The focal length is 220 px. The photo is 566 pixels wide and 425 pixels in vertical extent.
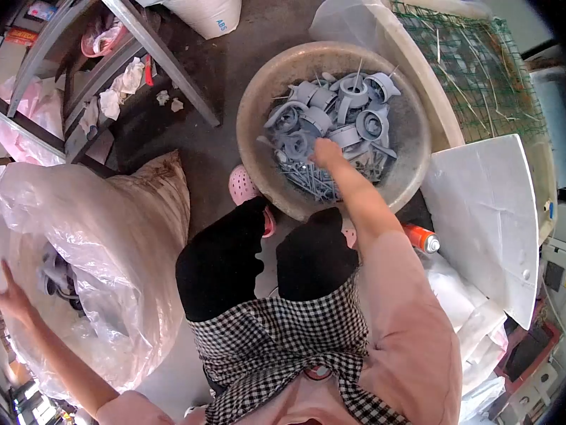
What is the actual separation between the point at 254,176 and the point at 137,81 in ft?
1.422

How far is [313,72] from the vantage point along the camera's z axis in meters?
0.611

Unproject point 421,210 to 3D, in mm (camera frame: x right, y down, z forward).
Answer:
(524, -13, 700)

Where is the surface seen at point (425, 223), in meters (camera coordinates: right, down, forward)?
(0.550, 0.039, 0.712)

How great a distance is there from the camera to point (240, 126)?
1.838ft

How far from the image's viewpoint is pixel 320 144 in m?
0.515

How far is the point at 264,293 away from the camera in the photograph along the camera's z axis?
59.4cm

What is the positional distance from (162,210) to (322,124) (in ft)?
1.842

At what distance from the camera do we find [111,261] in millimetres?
333

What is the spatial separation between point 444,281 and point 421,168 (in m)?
0.331

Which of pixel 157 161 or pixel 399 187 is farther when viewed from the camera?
pixel 157 161

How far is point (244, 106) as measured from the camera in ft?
1.806

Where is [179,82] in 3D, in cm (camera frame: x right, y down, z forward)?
(-28.8, -37.2, 48.4)

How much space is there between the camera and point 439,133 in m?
0.456

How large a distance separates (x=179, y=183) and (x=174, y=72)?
415 millimetres

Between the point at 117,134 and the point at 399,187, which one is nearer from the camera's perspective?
the point at 399,187

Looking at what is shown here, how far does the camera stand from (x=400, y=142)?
0.620 m

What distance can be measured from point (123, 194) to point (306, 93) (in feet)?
2.018

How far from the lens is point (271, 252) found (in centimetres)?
63.4

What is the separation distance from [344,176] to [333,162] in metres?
0.065
